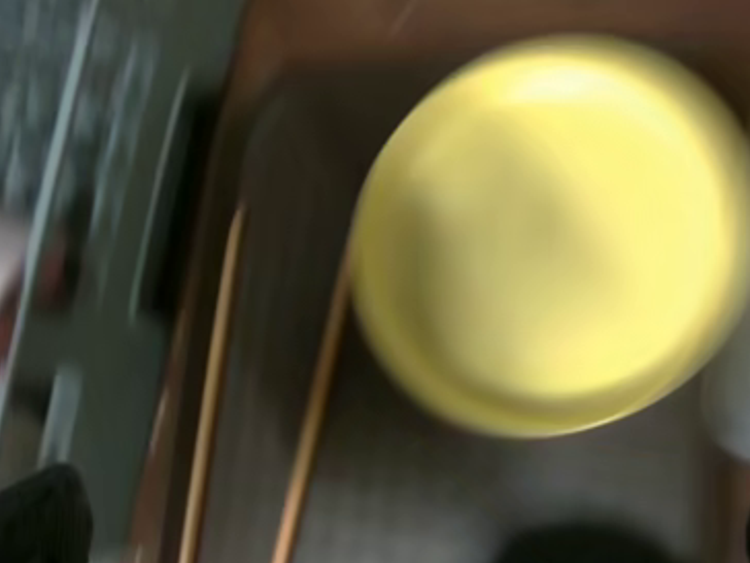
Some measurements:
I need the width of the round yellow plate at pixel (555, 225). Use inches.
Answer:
Roughly 8.2 in
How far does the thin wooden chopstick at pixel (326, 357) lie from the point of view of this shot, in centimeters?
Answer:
Roughly 37.8 cm
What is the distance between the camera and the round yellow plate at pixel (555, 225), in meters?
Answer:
Roughly 0.335 m
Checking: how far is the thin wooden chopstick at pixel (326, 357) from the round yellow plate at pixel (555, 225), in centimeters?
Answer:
Roughly 14.6 cm
